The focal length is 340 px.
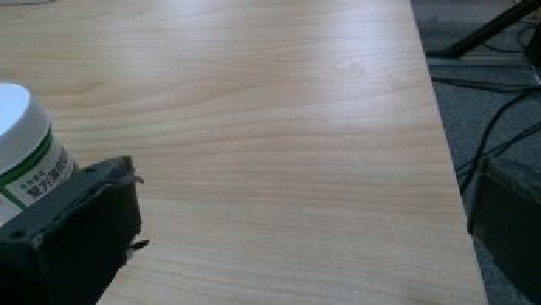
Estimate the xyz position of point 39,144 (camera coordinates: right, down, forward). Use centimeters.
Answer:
(-8.1, -0.3, 11.9)

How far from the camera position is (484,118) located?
0.934 m

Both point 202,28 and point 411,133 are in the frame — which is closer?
point 411,133

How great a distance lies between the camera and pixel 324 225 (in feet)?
0.426

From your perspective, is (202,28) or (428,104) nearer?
(428,104)

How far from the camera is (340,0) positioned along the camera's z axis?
0.258 meters

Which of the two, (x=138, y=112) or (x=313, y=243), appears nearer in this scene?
(x=313, y=243)

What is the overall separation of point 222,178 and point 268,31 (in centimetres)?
13.0

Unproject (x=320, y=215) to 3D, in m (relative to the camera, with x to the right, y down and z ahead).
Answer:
(0.020, 0.025, 0.133)

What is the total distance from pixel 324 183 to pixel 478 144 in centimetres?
90.0

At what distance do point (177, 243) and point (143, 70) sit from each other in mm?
134

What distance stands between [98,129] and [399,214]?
0.517ft

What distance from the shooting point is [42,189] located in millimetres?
124

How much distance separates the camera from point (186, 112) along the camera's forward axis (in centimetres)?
18.5

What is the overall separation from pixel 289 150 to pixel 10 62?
227mm

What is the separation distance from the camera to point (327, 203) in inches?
5.37

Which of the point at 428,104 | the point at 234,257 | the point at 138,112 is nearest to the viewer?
the point at 234,257

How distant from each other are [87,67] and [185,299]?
184 mm

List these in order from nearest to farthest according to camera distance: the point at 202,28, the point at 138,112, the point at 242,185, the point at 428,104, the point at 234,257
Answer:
the point at 234,257 < the point at 242,185 < the point at 428,104 < the point at 138,112 < the point at 202,28

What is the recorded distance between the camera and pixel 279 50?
0.718ft

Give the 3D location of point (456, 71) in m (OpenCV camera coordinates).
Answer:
(0.608, -0.263, 1.084)

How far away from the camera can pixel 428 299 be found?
0.108 meters

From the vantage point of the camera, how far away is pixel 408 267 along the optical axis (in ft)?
0.379
